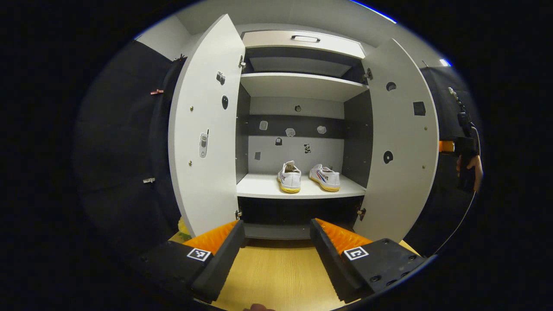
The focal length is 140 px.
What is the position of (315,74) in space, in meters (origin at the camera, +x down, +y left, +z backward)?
(-0.508, -0.212, -0.600)

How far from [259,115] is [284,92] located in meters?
0.19

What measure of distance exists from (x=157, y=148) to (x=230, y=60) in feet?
2.87

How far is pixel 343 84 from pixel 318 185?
45.9 centimetres

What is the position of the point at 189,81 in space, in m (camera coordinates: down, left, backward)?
(-0.134, 0.136, -0.154)

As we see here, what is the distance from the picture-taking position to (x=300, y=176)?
452 millimetres

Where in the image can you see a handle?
[305,39]

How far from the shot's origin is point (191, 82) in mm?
160

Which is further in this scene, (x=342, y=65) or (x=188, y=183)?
(x=342, y=65)

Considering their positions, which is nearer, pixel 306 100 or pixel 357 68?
pixel 357 68

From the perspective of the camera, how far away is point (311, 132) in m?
0.67

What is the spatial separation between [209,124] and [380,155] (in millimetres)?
475

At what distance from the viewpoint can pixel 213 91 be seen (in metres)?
0.24

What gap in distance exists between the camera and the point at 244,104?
1.819ft

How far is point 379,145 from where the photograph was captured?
0.35 meters

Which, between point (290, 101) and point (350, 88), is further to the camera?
point (290, 101)

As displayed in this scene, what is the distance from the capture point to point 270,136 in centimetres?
68.3

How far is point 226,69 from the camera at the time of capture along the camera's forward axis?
0.27 meters
